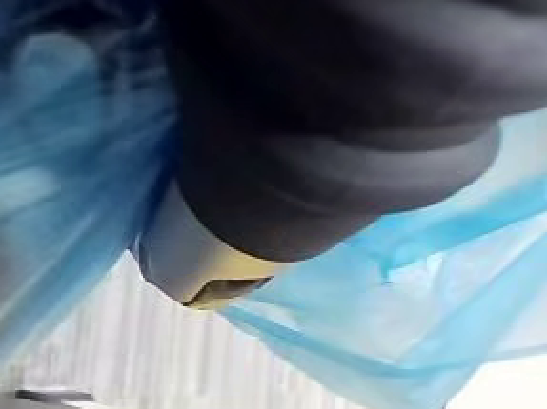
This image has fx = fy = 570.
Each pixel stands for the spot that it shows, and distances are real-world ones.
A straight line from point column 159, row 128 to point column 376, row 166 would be 37 millimeters long.
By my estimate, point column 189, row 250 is 96 millimeters from the camera.
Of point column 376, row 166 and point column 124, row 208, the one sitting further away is point column 124, row 208.
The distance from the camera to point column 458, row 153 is 76 millimeters.
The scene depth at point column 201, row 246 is 93 millimeters.
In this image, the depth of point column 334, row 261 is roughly 140 millimeters.
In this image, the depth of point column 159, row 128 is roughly 90 millimeters.
